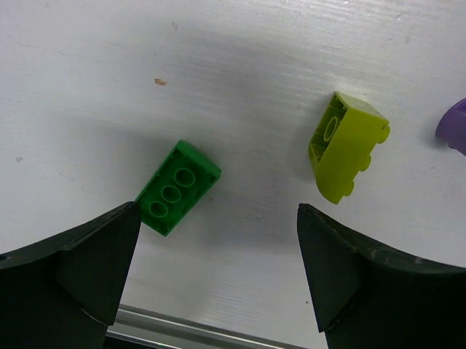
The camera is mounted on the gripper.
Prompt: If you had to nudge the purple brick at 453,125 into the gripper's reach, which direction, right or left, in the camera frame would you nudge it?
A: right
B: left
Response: B

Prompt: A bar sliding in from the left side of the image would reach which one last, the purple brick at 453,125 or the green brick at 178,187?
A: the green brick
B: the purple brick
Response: B

